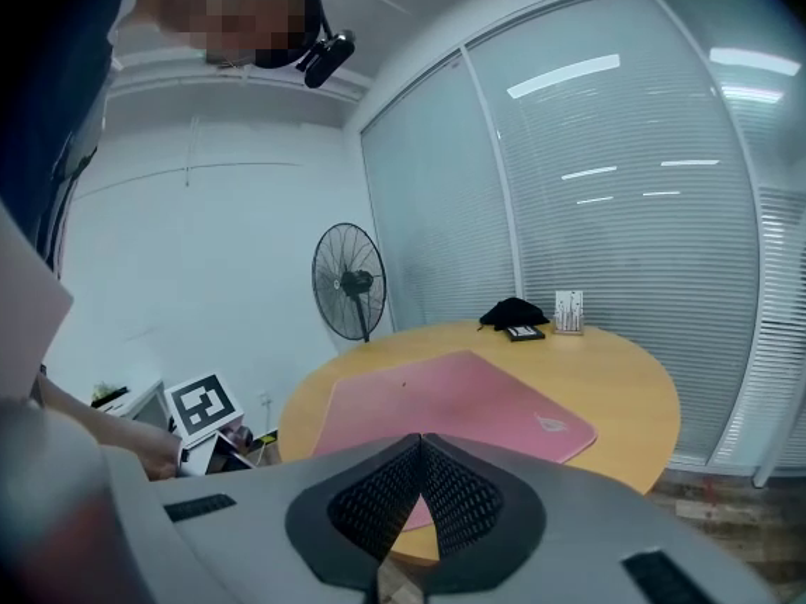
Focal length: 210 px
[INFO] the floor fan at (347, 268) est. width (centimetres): 48.5
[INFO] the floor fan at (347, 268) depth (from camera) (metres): 1.327
